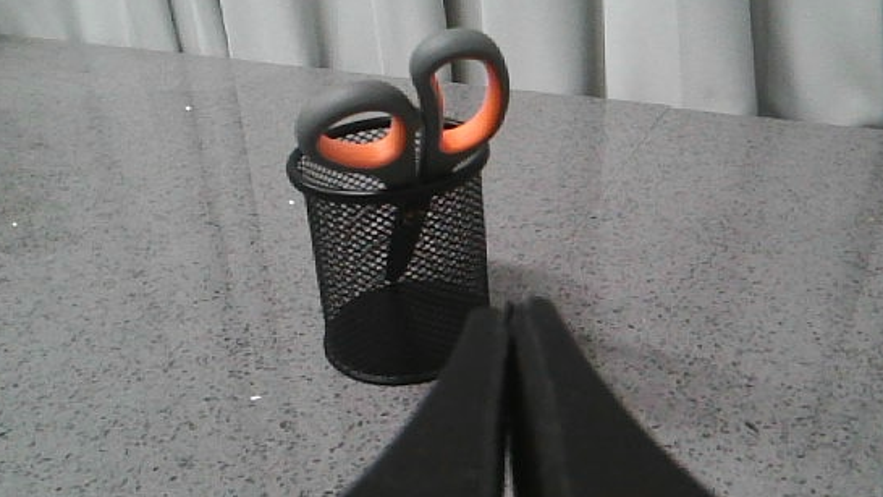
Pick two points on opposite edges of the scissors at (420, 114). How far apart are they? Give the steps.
Real size ≈ 7.6 cm
Edges: (325, 165), (507, 69)
Size in the image = √((507 − 325)² + (165 − 69)²) = 206 px
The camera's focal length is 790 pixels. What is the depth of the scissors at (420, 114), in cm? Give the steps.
Depth = focal length × real size / size in the image = 790 × 7.6 / 206 = 29.1 cm
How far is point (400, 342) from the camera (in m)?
0.347
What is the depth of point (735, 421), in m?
0.323
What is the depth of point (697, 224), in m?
0.479
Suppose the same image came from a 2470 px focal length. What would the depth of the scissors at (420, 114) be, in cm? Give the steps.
Depth = focal length × real size / size in the image = 2470 × 7.6 / 206 = 91.1 cm
